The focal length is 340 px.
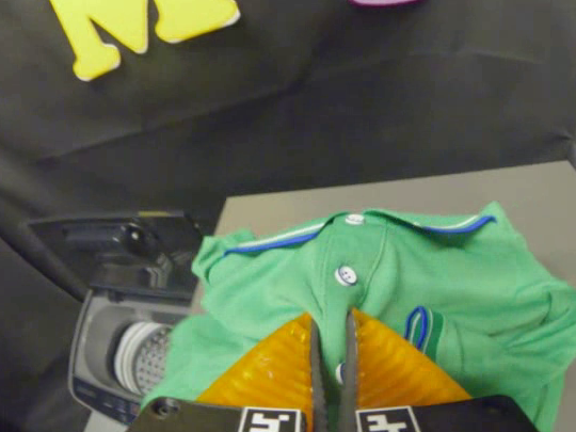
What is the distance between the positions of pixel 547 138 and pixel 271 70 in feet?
1.98

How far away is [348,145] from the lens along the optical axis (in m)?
0.68

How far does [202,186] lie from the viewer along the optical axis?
801 millimetres

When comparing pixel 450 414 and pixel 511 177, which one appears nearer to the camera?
pixel 450 414

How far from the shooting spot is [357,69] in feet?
1.79

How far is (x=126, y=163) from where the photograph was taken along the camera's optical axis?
0.76 m

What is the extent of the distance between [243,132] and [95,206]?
1.833 feet

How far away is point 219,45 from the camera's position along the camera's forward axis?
0.52 meters

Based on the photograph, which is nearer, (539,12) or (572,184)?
(572,184)

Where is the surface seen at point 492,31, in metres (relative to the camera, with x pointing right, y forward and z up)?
(0.348, 0.435, 0.365)

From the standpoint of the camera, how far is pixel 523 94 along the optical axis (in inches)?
20.17

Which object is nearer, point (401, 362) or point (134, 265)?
point (401, 362)

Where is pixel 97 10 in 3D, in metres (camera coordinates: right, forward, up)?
(-0.379, 0.446, 0.411)

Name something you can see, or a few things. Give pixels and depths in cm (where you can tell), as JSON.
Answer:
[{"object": "small top-loading washing machine", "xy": [106, 373], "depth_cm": 53.0}, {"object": "pale drum", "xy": [143, 355], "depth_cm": 59.9}, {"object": "green polo shirt", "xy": [456, 293]}]

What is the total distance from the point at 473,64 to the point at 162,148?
66.9 cm

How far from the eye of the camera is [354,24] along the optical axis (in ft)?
1.56

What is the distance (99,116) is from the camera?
25.73 inches

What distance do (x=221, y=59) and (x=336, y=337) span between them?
1.896 ft
